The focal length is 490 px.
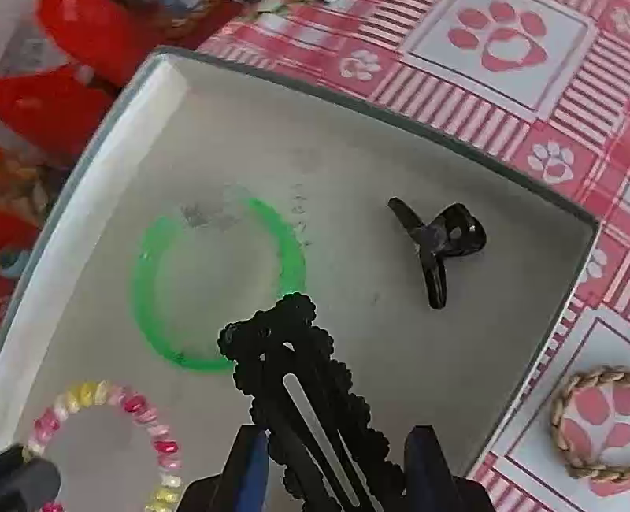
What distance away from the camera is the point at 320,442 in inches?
4.64

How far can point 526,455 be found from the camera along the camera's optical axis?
15.2 cm

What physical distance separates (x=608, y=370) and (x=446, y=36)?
16.1 centimetres

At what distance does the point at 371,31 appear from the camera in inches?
8.71

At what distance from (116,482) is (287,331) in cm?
13.9

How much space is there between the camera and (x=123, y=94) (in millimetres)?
213

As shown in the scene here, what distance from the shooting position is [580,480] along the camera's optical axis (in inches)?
5.61

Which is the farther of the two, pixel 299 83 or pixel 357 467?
pixel 299 83

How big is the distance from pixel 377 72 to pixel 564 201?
4.37 inches

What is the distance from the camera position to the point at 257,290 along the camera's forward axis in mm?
195

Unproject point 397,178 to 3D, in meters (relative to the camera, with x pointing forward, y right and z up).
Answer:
(0.186, 0.032, 0.031)

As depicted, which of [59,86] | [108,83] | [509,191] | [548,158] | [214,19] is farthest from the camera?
[214,19]

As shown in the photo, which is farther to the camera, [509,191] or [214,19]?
[214,19]

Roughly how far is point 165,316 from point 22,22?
54.5cm

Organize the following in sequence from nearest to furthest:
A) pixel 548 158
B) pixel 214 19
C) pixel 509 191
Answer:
pixel 509 191, pixel 548 158, pixel 214 19

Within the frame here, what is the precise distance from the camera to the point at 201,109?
9.24 inches

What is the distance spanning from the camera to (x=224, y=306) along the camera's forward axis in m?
0.198

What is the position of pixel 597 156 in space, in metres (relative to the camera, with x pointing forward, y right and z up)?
(0.170, 0.113, 0.044)

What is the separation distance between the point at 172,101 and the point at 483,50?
0.155 m

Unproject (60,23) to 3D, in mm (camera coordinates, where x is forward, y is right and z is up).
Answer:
(347, -221, 210)

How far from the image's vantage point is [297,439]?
0.118 m

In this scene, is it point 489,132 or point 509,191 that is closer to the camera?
point 509,191

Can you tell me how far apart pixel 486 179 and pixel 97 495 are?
220 mm
